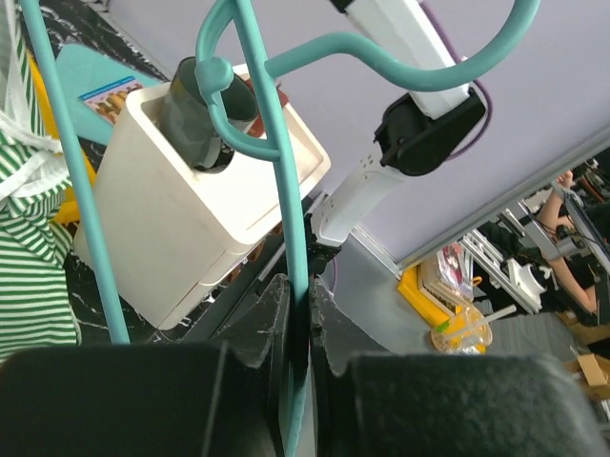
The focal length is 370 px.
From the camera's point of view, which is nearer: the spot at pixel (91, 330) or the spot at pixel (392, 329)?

spot at pixel (91, 330)

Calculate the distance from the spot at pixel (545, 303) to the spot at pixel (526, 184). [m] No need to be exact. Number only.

0.86

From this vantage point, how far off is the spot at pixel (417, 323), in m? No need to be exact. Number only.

0.94

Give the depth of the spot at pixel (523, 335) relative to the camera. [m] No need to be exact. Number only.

3.07

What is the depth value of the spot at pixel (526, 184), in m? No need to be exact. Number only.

0.77

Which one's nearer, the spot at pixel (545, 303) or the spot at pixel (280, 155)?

spot at pixel (280, 155)

